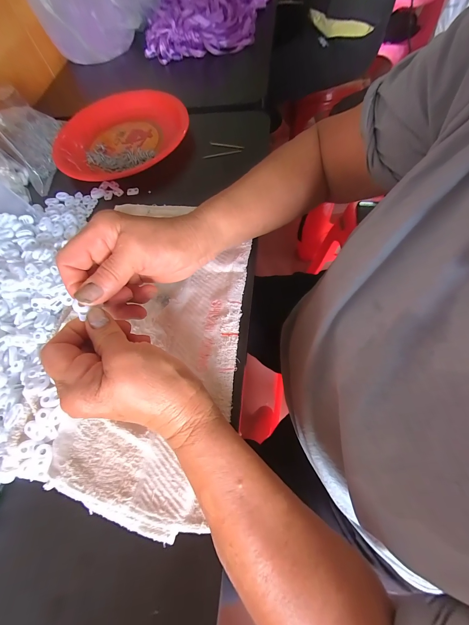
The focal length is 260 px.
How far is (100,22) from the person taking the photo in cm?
48.8

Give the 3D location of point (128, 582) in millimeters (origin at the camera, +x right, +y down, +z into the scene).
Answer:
(-84, 212, 206)

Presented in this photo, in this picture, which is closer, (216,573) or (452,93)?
(452,93)

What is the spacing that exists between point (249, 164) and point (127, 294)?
1.487 ft

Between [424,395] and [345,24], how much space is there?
3.926 ft

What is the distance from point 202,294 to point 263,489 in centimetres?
19.3

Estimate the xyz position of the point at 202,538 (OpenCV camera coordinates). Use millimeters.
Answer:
(-26, 179, 209)

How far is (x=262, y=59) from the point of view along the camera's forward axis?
610 millimetres

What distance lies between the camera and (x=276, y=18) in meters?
0.598

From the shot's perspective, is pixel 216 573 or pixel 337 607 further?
pixel 216 573

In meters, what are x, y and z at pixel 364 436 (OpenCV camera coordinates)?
(0.097, 0.092, 0.198)

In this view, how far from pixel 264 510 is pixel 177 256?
0.198m

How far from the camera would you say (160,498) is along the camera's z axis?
222 mm

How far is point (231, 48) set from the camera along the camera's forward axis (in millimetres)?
525

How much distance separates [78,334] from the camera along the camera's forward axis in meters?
0.196

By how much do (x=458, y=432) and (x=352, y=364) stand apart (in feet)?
0.245

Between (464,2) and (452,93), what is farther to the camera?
(464,2)

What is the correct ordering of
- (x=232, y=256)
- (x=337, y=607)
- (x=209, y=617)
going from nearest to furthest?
(x=337, y=607)
(x=209, y=617)
(x=232, y=256)

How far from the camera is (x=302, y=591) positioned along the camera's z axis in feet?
0.541

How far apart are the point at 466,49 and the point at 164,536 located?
1.338 ft

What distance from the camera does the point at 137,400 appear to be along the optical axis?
0.170 m

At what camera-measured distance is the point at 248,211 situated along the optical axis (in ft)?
0.862

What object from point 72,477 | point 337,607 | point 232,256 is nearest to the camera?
point 337,607
